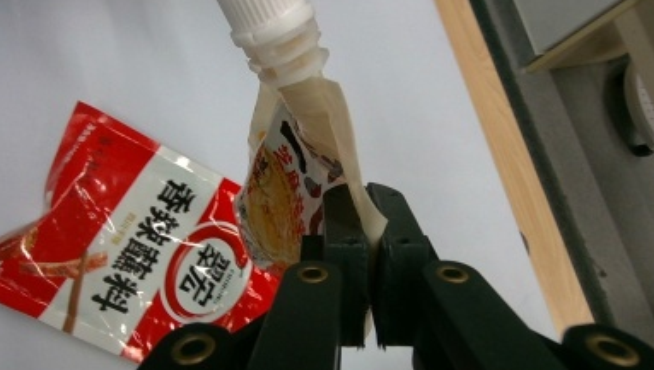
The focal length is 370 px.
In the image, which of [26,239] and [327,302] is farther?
[26,239]

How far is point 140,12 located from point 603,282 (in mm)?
1581

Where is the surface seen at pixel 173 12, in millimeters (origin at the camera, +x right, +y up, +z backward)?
(-147, 165, -355)

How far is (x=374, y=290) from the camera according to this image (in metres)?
0.084

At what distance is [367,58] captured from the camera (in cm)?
42.2

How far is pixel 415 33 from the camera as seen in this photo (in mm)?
458

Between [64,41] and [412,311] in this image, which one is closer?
[412,311]

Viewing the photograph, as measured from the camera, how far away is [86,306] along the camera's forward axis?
10.19 inches

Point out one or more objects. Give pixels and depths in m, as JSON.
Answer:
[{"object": "pouch", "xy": [296, 191], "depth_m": 0.122}, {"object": "packet", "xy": [127, 249], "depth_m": 0.280}]

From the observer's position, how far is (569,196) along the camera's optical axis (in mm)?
1351

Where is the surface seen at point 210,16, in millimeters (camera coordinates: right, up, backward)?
(-115, 168, -369)

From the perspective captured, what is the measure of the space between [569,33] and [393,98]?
1.232 meters

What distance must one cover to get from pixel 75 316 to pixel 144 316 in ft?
0.143

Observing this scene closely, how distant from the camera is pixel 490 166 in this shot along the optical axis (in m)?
0.442

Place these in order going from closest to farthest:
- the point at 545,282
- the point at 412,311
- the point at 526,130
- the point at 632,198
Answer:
1. the point at 412,311
2. the point at 545,282
3. the point at 526,130
4. the point at 632,198

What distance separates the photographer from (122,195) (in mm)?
284

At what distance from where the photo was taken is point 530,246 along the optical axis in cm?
45.8

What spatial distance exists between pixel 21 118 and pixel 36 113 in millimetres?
11
